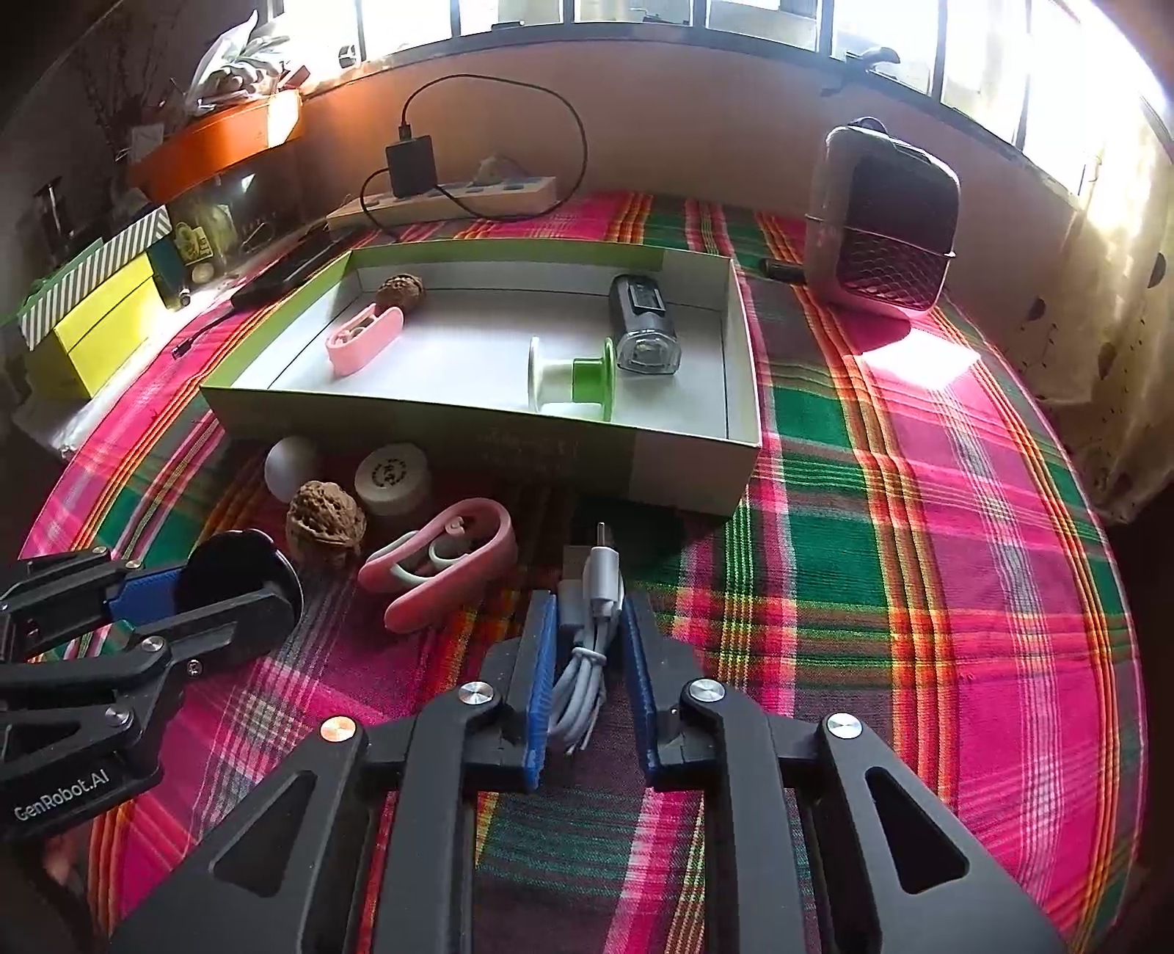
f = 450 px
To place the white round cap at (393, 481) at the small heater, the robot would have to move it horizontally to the right in the image.
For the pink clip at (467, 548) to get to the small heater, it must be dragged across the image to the right.
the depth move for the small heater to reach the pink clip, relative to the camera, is closer
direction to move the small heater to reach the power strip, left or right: left
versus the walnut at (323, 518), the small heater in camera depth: farther
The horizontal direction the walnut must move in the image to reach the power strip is right.
